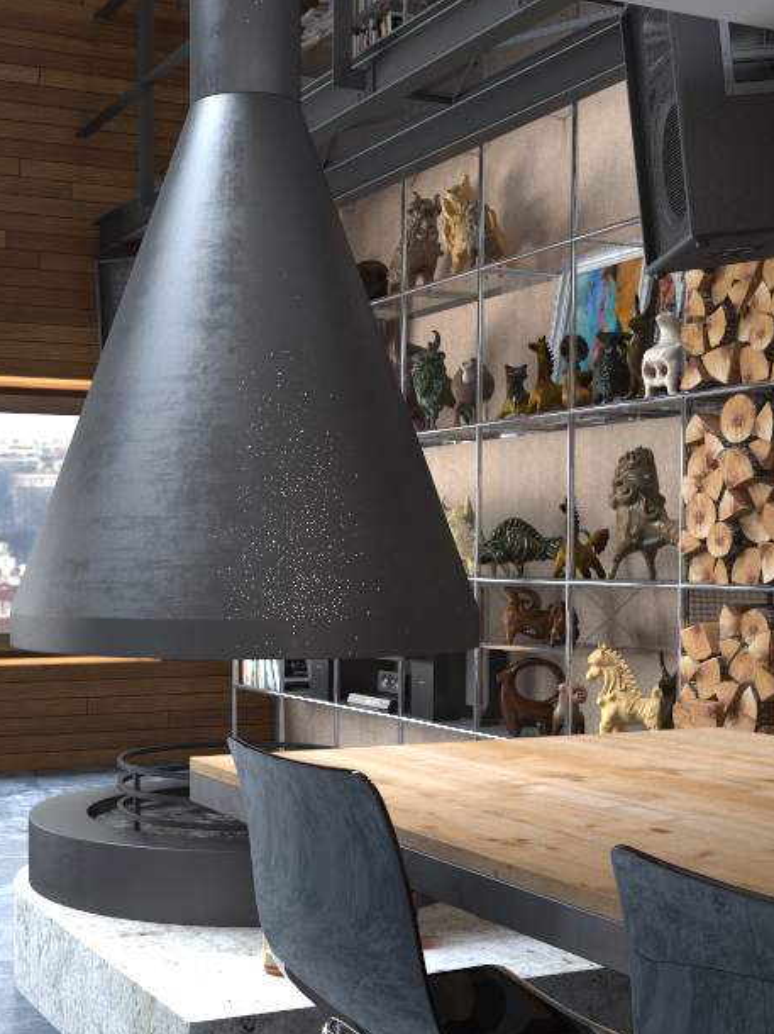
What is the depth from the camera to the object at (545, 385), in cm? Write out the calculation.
Edges: (543, 336), (543, 412)
Physical span parallel to the image plane ≈ 27.1 cm
Apparent span = 412 − 336 = 76 px
Focal length ≈ 1500 px
Depth = focal length × physical span / apparent span = 1500 × 27.1 / 76 = 534.9 cm
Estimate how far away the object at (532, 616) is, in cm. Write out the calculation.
Edges: (510, 586), (510, 643)
Physical span parallel to the image plane ≈ 21.0 cm
Apparent span = 643 − 586 = 57 px
Depth = focal length × physical span / apparent span = 1500 × 21.0 / 57 = 552.6 cm
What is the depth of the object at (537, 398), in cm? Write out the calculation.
Edges: (500, 407), (563, 407)
Physical span parallel to the image plane ≈ 23.2 cm
Apparent span = 563 − 500 = 63 px
Depth = focal length × physical span / apparent span = 1500 × 23.2 / 63 = 552.4 cm
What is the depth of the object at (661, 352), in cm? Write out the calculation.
Edges: (652, 278), (652, 393)
Physical span parallel to the image plane ≈ 37.1 cm
Apparent span = 393 − 278 = 115 px
Depth = focal length × physical span / apparent span = 1500 × 37.1 / 115 = 483.9 cm
